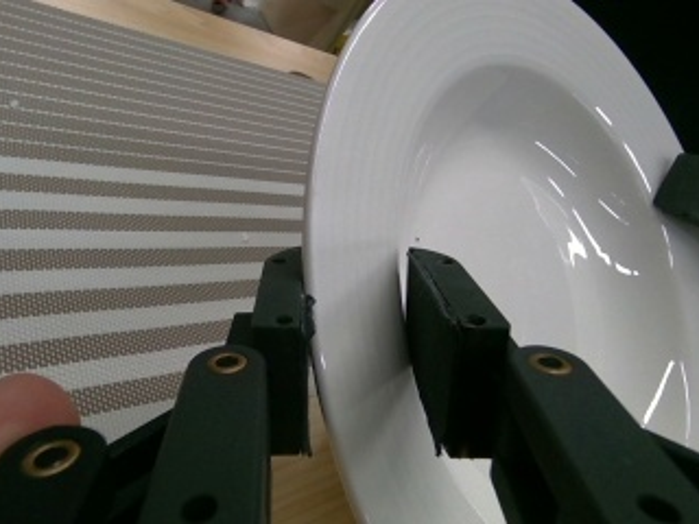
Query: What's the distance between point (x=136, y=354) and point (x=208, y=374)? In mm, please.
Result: about 152 mm
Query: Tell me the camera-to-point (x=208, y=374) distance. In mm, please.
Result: about 65 mm
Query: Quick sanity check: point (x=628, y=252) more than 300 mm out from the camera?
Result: nope
